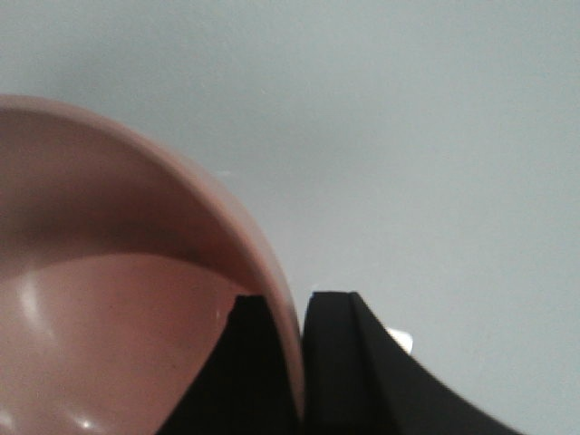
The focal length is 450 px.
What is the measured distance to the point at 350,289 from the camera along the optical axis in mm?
241

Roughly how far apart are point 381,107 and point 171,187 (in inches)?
4.70

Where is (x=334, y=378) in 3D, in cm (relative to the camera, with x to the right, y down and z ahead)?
(0.9, 3.2, 8.5)

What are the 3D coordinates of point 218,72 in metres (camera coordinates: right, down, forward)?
(-0.037, -0.073, 0.242)

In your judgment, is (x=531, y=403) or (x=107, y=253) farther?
(x=531, y=403)

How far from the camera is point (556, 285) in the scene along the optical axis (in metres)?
0.243

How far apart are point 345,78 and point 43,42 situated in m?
0.167

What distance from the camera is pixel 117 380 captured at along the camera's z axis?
154mm

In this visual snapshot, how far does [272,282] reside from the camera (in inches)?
7.99

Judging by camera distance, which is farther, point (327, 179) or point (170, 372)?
point (327, 179)

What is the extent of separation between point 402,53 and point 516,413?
0.670ft

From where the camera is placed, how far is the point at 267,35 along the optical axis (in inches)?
9.54

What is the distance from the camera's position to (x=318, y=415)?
0.251ft

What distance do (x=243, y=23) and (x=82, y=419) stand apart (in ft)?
0.652

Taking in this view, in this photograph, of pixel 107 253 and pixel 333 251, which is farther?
pixel 333 251

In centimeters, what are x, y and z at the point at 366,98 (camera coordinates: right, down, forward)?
(4.3, -5.9, 24.3)

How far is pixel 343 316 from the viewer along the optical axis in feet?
0.340

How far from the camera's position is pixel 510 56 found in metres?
0.243

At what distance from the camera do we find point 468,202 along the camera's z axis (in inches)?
9.57

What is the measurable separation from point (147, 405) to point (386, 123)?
0.176 meters

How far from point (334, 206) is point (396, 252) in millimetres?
42
